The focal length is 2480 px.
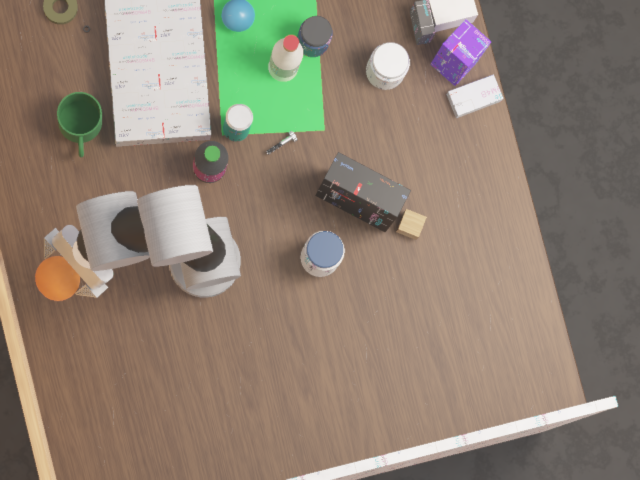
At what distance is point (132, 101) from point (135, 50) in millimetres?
103

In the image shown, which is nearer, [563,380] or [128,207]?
[128,207]

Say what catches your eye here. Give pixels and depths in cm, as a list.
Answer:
- bottle (285, 58): 481.7 cm
- box (460, 52): 482.1 cm

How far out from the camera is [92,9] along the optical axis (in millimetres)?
4971

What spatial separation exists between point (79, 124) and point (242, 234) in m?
0.391

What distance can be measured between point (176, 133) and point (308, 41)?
1.041 ft

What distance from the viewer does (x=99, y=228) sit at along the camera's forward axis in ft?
14.202

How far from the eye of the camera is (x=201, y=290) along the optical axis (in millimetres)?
4878

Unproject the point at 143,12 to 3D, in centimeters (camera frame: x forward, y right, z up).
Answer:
(491.9, -35.0, 45.1)

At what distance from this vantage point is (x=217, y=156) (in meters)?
4.789

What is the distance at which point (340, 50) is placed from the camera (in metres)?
5.001

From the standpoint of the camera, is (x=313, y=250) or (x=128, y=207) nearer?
(x=128, y=207)

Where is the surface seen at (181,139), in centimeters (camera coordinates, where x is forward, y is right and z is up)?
(492.0, -27.5, 19.9)

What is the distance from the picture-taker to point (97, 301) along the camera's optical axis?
16.054 feet

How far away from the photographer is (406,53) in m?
4.897

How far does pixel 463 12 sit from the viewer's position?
16.262ft

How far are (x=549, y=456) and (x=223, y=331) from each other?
998mm
